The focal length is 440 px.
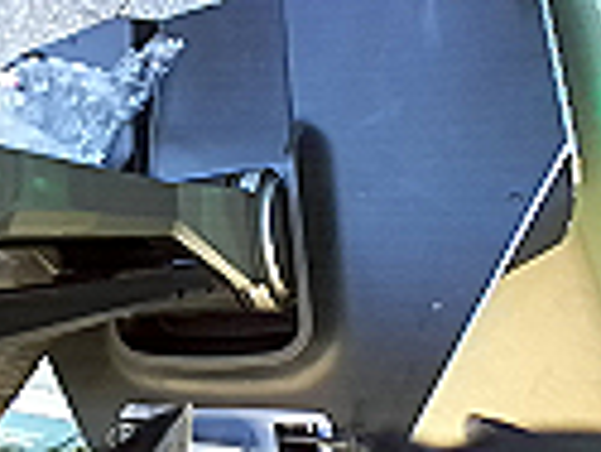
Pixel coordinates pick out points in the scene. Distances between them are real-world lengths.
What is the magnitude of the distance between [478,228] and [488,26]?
17.8 cm

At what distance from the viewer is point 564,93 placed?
0.371 meters

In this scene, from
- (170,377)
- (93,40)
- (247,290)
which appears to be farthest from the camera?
(93,40)

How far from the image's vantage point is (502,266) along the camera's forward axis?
36.6 cm

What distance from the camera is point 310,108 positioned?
1.382ft

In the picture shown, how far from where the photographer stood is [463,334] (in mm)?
364

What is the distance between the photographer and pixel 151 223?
0.787ft

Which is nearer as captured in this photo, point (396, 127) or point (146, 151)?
point (396, 127)

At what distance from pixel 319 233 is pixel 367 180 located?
0.064 metres

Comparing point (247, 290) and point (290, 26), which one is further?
point (290, 26)

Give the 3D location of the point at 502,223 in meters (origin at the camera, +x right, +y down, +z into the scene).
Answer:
(0.165, -0.002, 0.370)

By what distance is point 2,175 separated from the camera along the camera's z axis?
0.465 feet

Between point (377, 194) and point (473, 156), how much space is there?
3.38 inches

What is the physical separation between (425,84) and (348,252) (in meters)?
0.167

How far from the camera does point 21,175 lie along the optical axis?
0.151 meters

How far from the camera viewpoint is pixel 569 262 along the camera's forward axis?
632mm

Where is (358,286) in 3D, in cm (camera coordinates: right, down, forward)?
(5.0, 5.3, 38.5)

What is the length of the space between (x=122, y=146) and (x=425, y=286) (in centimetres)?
35.5

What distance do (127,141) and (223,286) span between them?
0.872ft

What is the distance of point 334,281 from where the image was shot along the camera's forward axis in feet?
1.276

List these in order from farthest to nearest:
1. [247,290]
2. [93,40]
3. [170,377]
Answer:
[93,40] → [170,377] → [247,290]

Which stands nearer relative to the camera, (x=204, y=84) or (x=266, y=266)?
(x=266, y=266)

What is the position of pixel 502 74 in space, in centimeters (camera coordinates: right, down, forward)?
(17.2, -13.0, 38.5)
